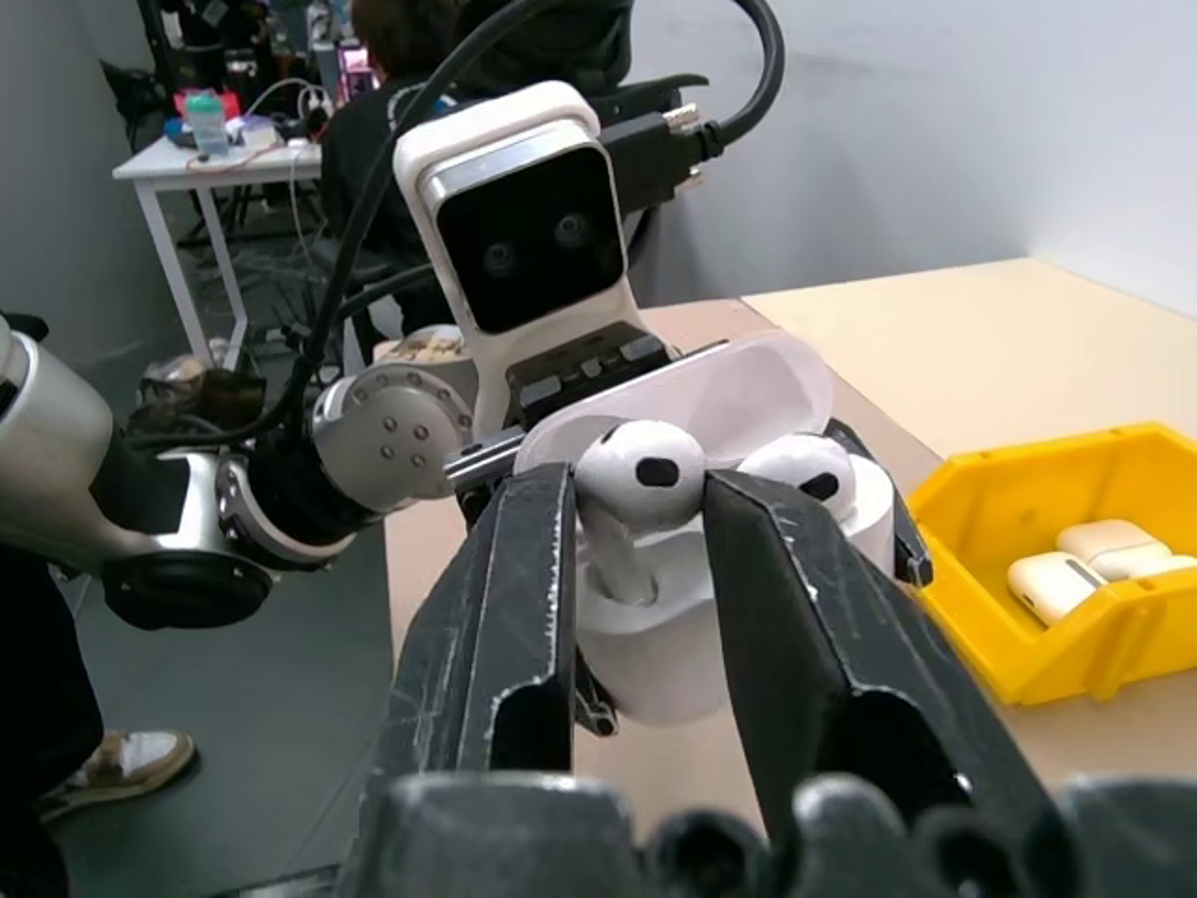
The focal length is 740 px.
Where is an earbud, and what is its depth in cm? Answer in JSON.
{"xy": [812, 463], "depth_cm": 11.1}
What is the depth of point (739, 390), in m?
0.124
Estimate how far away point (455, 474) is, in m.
0.169
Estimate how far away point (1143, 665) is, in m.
0.321
